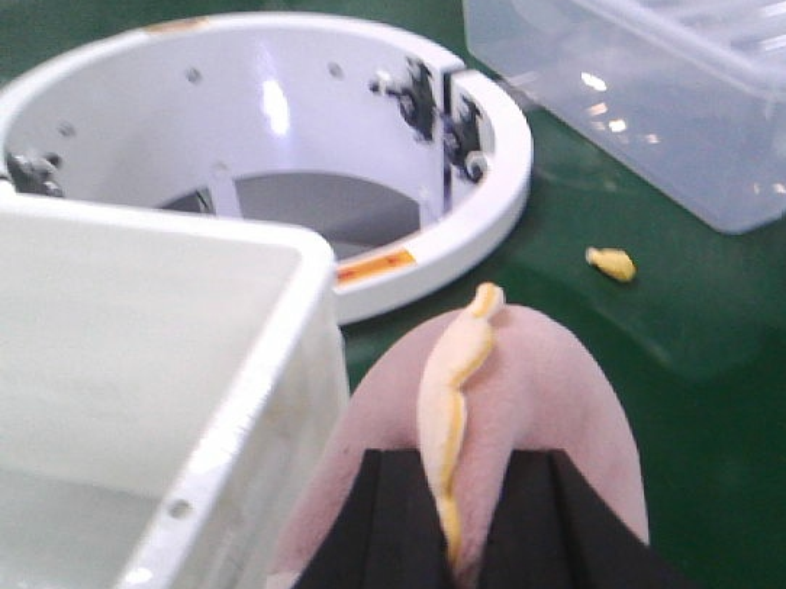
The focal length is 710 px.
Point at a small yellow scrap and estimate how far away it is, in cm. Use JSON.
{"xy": [609, 263], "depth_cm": 65.7}
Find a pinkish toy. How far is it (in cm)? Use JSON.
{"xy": [544, 388], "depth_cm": 12.8}
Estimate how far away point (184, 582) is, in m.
0.216
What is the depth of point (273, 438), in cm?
27.2
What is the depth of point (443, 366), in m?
0.124
